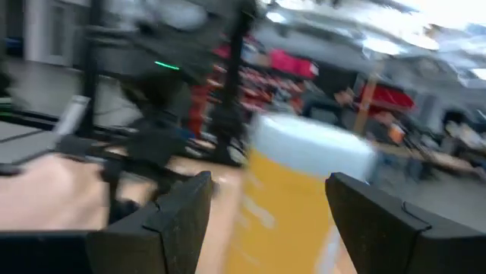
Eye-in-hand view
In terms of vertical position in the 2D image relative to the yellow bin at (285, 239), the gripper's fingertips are further up.
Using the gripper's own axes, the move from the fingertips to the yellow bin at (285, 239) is 0.9 inches to the right, 3.5 inches down and 2.4 inches forward.
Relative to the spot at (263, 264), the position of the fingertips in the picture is higher.
